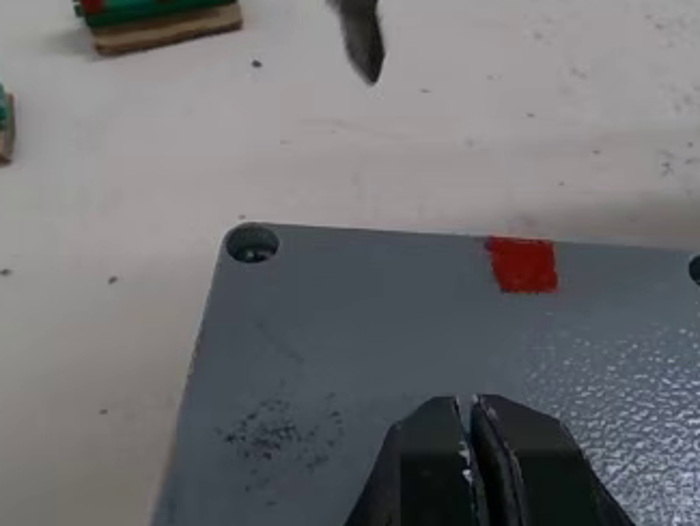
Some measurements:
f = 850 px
Input: How far away from the viewer does the spot at pixel x=63, y=80 sit?
Output: approx. 0.241 m
Input: The spot at pixel x=408, y=177 is how far from the spot at pixel x=162, y=104?
Output: approx. 0.070 m
Input: Has the spot at pixel x=408, y=177 got more than 0.49 m of space between it and the camera?
Output: no
Input: Between the spot at pixel x=132, y=182 and the spot at pixel x=216, y=511, which is at greater depth?
Output: the spot at pixel x=132, y=182
Input: How far is the spot at pixel x=442, y=419 from where the picture was taken?
Output: approx. 0.097 m
